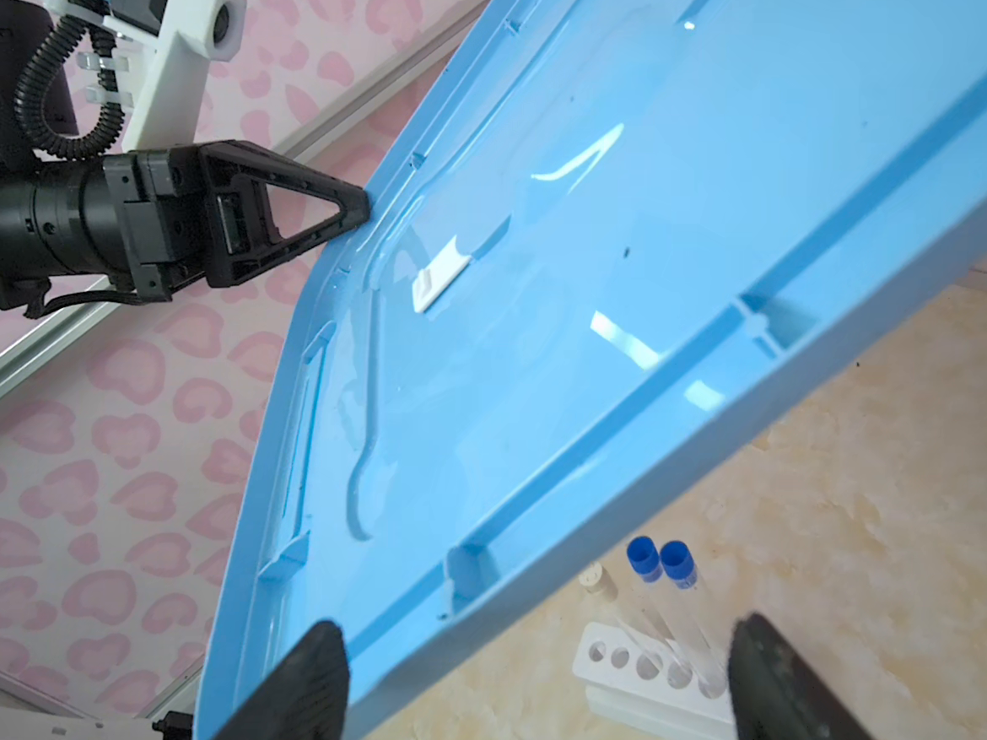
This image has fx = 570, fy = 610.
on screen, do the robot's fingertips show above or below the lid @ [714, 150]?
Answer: below
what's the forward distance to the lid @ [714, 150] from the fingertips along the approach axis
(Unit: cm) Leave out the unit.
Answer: 6.2
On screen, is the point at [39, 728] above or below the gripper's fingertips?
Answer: below
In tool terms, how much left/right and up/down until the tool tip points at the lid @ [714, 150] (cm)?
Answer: 4.1 to the right, then 6.4 up
